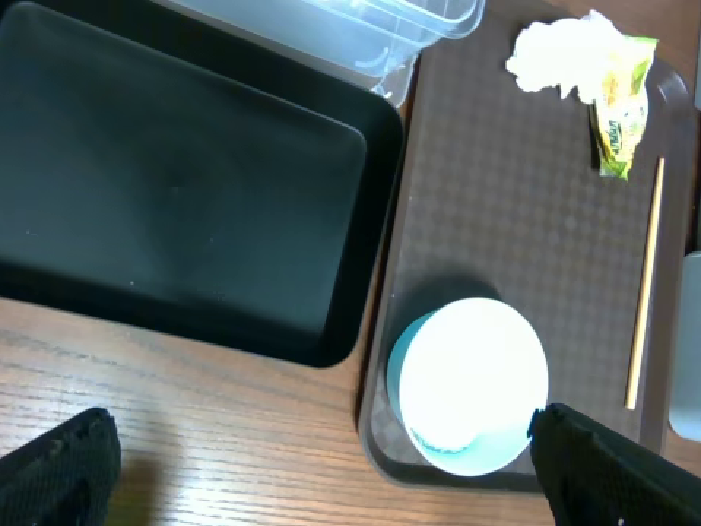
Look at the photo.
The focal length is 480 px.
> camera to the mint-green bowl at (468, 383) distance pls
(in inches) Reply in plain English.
Relative to the camera, the mint-green bowl at (468, 383) sits at a depth of 14.2 in.
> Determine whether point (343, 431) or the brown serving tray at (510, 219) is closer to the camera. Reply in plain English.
The nearer to the camera, of point (343, 431) and the brown serving tray at (510, 219), is point (343, 431).
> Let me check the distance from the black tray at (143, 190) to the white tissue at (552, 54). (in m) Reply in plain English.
A string stretched from the black tray at (143, 190) to the white tissue at (552, 54) would measure 0.344 m.
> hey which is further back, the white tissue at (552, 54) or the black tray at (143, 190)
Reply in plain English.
Comparing the white tissue at (552, 54) with the black tray at (143, 190), the object at greater depth is the white tissue.
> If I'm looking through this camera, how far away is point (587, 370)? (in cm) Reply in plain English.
Point (587, 370) is at a depth of 42.5 cm.
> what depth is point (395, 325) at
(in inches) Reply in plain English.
Point (395, 325) is at a depth of 14.1 in.
